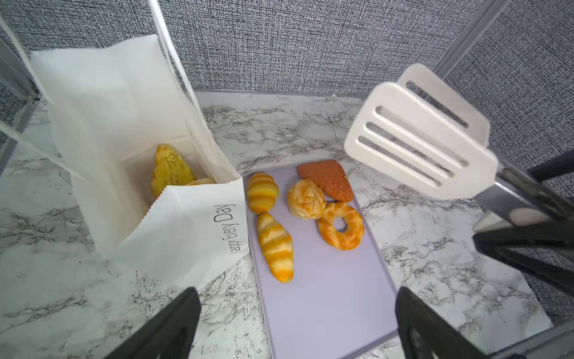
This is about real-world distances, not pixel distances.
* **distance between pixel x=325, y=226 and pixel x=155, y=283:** 32.6 centimetres.
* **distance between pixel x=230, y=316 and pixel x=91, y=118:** 33.4 centimetres.
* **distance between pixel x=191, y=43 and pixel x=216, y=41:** 6.4 centimetres.
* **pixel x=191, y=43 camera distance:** 51.0 centimetres.
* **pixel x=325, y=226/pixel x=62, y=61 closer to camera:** Pixel x=62, y=61.
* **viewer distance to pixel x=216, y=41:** 51.9 centimetres.
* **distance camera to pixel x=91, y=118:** 23.9 centimetres.
